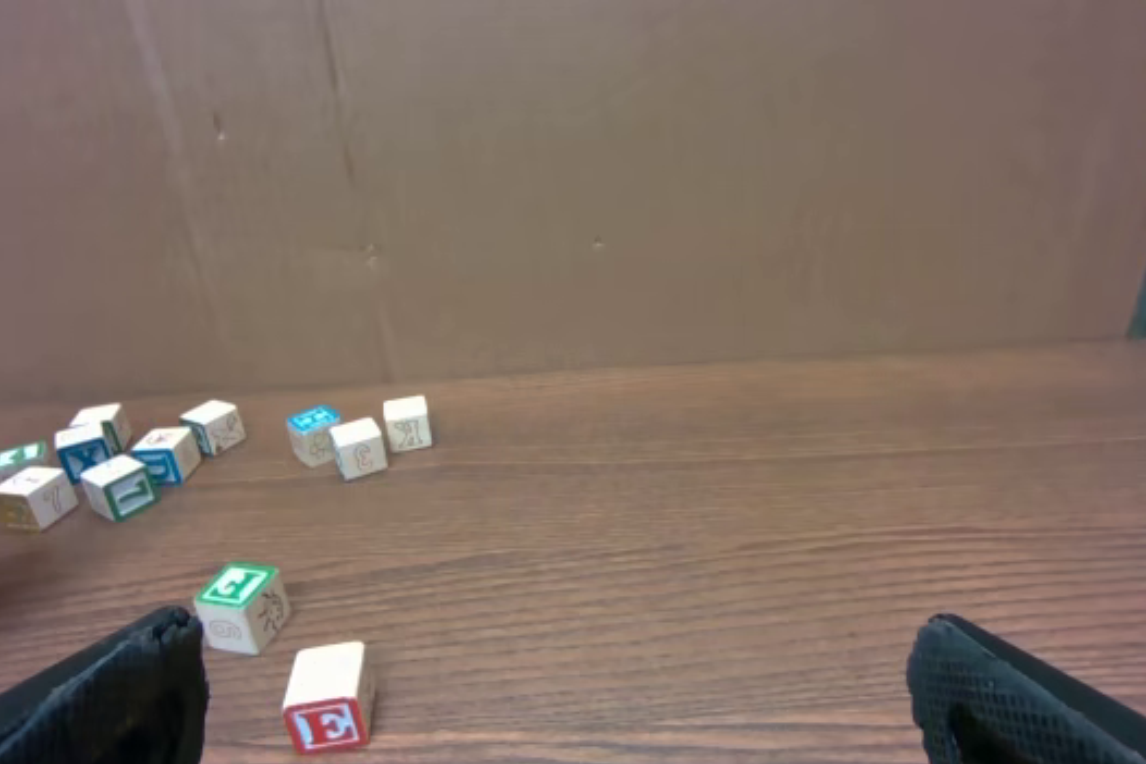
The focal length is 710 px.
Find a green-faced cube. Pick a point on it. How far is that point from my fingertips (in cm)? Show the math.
Where the fingertips would meet: at (571, 648), depth ~ 9.5 cm
Green-faced cube: at (123, 490), depth ~ 46.0 cm
Forward = object depth - fingertip depth = 46.0 - 9.5 = 36.5 cm
Right of the fingertips ~ -29.5 cm
Down from the fingertips ~ 3.2 cm
Total distance = sqrt(forward**2 + right**2 + down**2) = sqrt(36.5**2 + (-29.5)**2 + 3.2**2) = 47.0 cm
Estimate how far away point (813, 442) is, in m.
0.496
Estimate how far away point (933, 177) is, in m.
0.561
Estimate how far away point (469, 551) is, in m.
0.412
